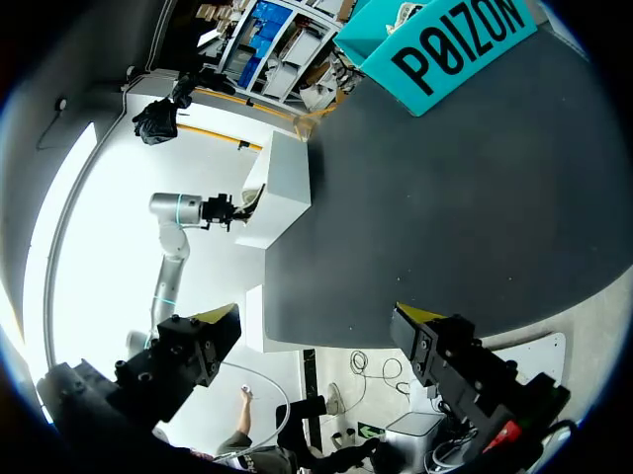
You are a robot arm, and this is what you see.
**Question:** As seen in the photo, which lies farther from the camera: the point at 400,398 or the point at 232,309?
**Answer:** The point at 400,398 lies farther out.

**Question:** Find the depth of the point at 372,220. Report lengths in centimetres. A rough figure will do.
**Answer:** I'd say 39cm.

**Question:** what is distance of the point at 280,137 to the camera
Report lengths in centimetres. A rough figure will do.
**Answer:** Estimated at 66cm.

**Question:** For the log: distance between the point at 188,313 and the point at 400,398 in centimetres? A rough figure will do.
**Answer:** Roughly 157cm.

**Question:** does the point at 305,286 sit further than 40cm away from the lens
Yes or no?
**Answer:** yes

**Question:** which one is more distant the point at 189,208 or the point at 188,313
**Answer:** The point at 188,313 is deeper.

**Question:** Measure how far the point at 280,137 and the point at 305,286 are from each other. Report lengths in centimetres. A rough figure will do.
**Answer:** Somewhere around 50cm.

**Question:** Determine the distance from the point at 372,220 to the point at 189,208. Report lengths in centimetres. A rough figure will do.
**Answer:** ~53cm

